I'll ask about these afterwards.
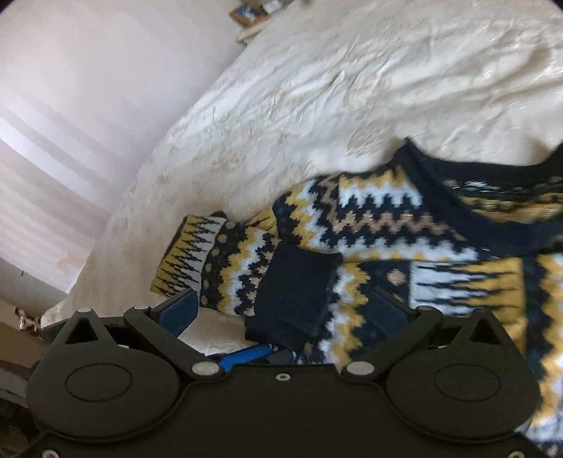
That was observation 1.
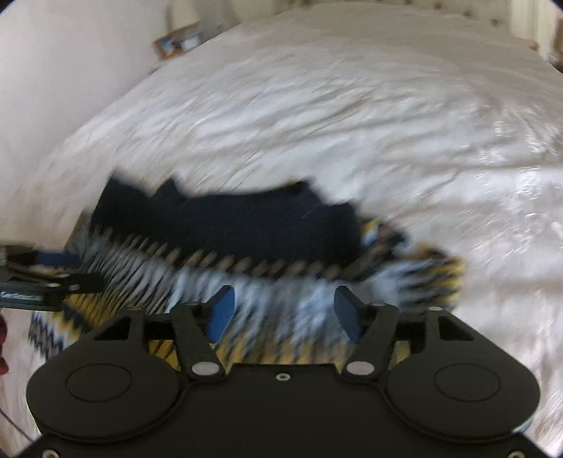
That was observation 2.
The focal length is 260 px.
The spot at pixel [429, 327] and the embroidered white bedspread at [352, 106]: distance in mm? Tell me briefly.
~379 mm
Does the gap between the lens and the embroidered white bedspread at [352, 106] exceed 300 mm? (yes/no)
yes
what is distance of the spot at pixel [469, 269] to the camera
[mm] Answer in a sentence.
It's roughly 178 mm from the lens.
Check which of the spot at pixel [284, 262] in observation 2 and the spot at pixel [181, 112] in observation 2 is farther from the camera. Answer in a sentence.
The spot at pixel [181, 112] in observation 2 is further away.
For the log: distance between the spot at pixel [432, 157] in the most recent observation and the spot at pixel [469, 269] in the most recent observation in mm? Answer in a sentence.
My estimate is 151 mm.
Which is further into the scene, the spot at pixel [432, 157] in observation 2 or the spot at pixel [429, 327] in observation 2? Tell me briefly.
Probably the spot at pixel [432, 157] in observation 2.
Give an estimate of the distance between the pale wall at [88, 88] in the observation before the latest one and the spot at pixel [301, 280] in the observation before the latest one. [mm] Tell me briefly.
1343 mm
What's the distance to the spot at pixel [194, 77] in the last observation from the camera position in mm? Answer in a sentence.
That's 623 mm.
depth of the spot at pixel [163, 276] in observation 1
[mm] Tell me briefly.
About 303 mm.
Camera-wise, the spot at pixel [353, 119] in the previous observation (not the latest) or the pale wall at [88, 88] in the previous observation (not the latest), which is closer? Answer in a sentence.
That would be the spot at pixel [353, 119] in the previous observation (not the latest).
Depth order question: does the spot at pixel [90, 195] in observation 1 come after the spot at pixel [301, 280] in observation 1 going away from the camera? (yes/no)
yes
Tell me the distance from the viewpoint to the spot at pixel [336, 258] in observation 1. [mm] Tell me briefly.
Approximately 210 mm.
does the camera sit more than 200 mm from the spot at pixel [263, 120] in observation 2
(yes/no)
yes
